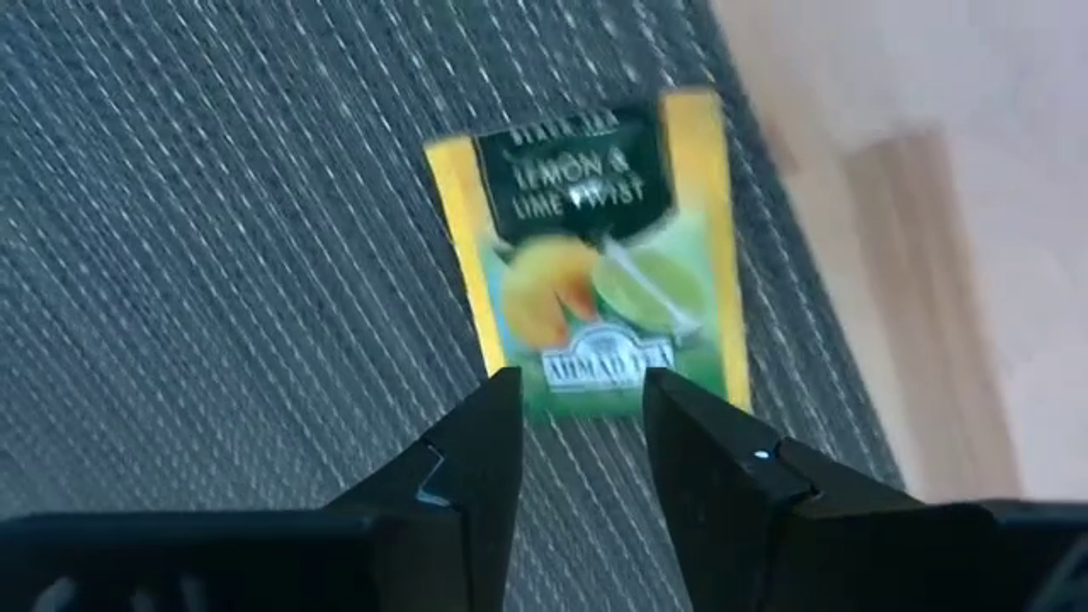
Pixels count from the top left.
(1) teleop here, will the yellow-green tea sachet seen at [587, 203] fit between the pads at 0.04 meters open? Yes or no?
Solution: no
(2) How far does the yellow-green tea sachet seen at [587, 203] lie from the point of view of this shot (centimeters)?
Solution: 12.5
